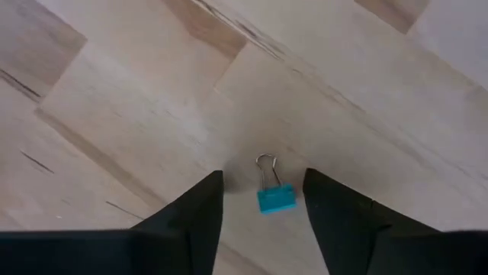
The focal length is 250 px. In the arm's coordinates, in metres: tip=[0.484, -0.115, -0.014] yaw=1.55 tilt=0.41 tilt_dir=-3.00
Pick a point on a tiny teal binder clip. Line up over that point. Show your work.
Tiny teal binder clip: pixel (275, 198)
Going straight down, the gripper lands at: (268, 182)
Offset right in the image ≈ 0.003 m
Offset up in the image ≈ -0.006 m
Image right, in the arm's axes = (cos(yaw), sin(yaw)) = (cos(1.55), sin(1.55)) = (0.021, 1.000)
Image up, in the arm's axes = (-sin(yaw), cos(yaw)) = (-1.000, 0.021)
Move = offset right × image right + offset up × image up = 0.003 × (0.021, 1.000) + (-0.006) × (-1.000, 0.021) = (0.006, 0.003) m
New position = tip + move = (0.484, -0.115) + (0.006, 0.003) = (0.490, -0.112) m
Distance to move = √(0.006² + 0.003²) = 0.007 m
Lined up before moving (within 0.02 m)? 0.007 < 0.02, so yes
